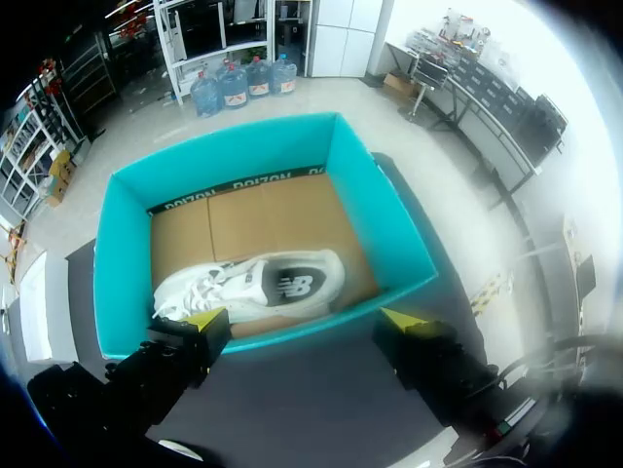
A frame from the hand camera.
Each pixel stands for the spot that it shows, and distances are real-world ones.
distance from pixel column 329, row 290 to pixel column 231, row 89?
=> 210.9 centimeters
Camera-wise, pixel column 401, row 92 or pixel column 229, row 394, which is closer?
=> pixel column 229, row 394
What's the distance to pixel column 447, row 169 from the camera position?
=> 160.9 centimeters
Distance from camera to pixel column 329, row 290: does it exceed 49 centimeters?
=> no
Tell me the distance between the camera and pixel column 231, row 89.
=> 152.9 centimeters
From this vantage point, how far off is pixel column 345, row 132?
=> 29.5 centimeters
